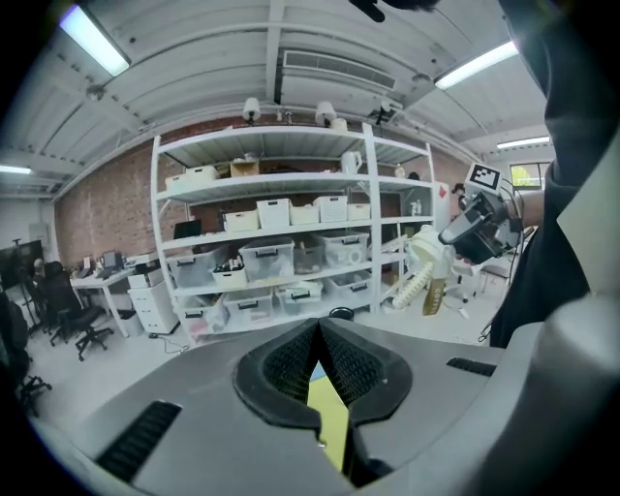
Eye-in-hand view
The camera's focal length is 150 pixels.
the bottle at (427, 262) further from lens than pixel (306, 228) No
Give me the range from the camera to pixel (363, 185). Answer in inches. Its depth is about 56.5 inches.
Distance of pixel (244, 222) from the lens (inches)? Its depth is about 42.8 inches.
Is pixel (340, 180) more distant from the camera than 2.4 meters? No
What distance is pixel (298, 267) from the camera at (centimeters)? Depth: 127.6 centimeters.
